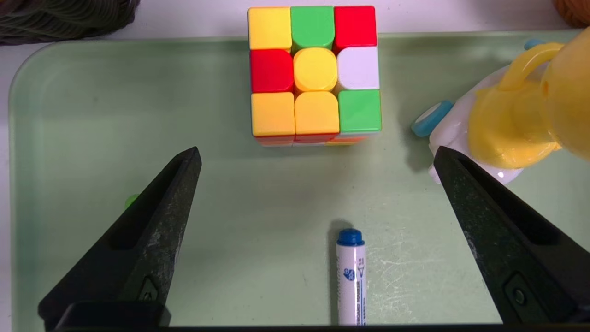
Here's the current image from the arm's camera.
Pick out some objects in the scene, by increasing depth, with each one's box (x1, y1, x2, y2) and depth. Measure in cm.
yellow and white toy: [412, 28, 590, 184]; 11.7 cm
colorful puzzle cube: [248, 6, 382, 147]; 12.6 cm
small green object: [338, 89, 382, 134]; 12.6 cm
small green object: [291, 6, 335, 52]; 12.7 cm
white and blue marker: [336, 228, 366, 326]; 16.3 cm
light green tray: [11, 31, 590, 332]; 17.7 cm

